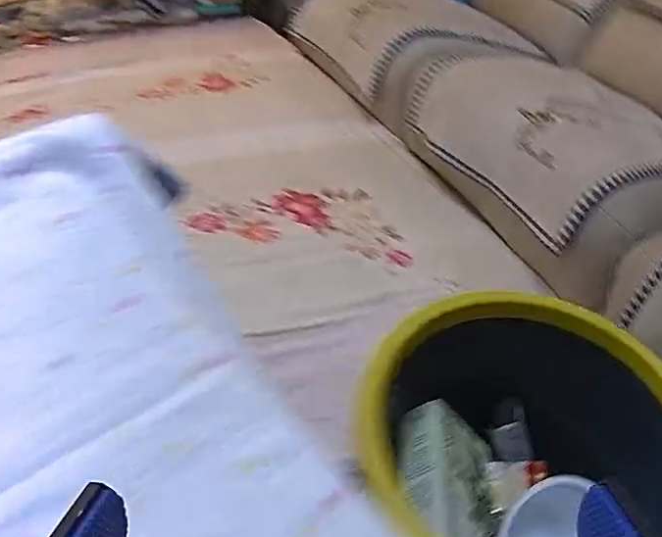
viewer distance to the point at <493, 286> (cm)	116.2
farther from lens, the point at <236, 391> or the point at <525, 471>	point at <525, 471>
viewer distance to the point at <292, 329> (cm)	101.3
